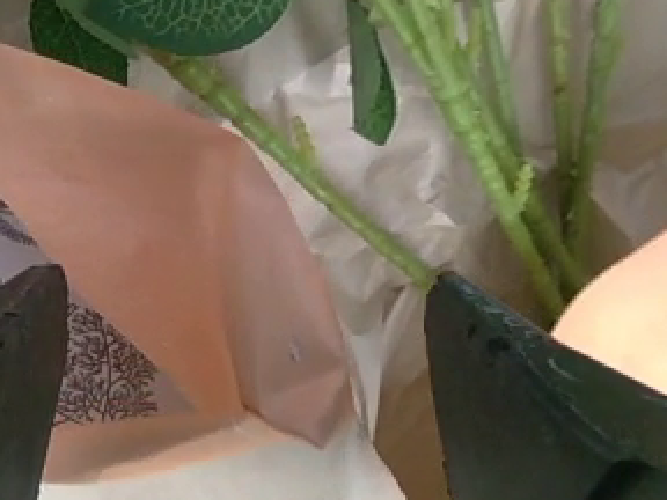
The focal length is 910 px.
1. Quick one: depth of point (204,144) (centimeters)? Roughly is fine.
17 cm
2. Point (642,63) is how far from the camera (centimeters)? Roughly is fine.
25 cm
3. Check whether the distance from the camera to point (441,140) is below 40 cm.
Yes
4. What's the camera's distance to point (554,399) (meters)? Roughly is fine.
0.09 m
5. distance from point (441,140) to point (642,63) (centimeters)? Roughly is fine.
6 cm
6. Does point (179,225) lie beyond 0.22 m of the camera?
No
